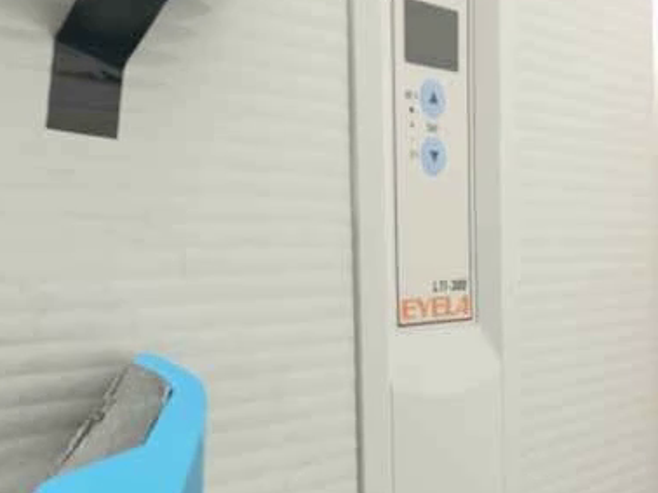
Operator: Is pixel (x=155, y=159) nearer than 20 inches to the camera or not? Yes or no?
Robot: yes
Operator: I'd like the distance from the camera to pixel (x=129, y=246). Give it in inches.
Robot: Pixel (x=129, y=246) sits 6.4 inches from the camera.
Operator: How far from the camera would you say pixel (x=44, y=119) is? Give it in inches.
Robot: The range from the camera to pixel (x=44, y=119) is 6.2 inches.
